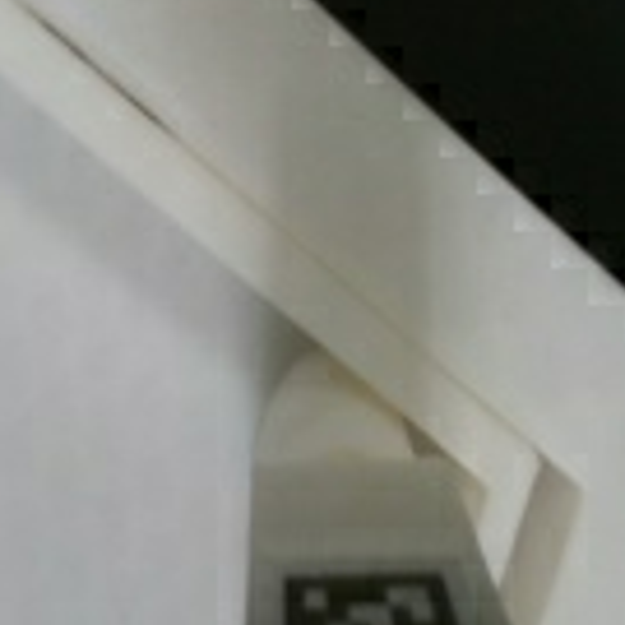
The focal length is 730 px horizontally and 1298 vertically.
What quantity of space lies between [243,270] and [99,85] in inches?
1.05

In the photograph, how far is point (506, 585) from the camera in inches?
5.05

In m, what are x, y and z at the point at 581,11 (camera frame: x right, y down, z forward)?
(0.052, -0.033, 0.142)

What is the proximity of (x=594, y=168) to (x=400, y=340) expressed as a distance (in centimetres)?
5.3

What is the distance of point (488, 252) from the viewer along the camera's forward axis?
0.390ft

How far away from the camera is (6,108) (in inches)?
5.39

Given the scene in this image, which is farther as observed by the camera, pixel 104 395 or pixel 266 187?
pixel 104 395

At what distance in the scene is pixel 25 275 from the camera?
0.462ft

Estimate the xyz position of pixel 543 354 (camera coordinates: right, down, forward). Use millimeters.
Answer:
(39, 4, 121)

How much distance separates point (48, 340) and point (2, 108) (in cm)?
2.5

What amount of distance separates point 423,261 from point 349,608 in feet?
0.152

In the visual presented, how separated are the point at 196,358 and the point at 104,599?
0.112ft

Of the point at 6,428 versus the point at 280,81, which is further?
the point at 6,428

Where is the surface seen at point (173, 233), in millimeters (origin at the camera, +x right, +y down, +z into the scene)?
(-27, -8, 141)

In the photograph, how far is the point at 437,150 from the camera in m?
0.116

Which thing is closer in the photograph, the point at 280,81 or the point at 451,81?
the point at 280,81

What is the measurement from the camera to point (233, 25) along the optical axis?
0.369ft

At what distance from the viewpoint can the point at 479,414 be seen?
4.80 inches

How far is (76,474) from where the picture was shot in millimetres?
146

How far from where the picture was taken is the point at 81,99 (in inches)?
4.46

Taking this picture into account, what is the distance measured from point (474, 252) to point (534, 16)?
39 millimetres
